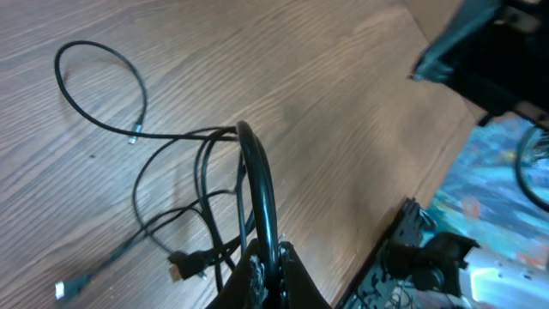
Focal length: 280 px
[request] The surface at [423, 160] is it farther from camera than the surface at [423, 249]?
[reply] yes
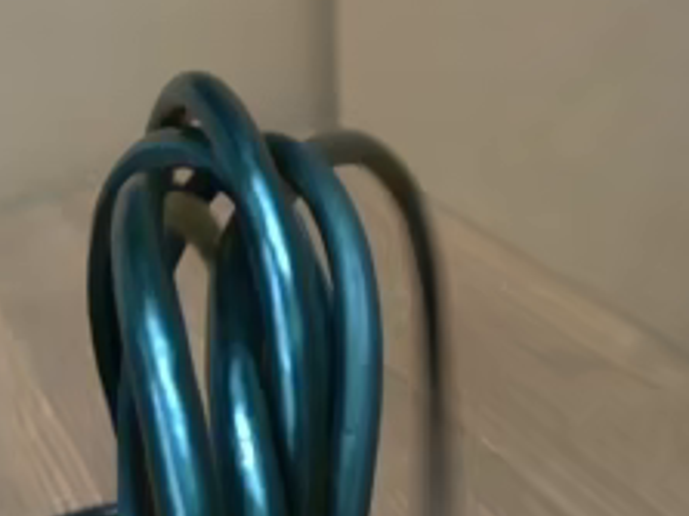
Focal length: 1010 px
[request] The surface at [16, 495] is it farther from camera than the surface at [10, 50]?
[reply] no
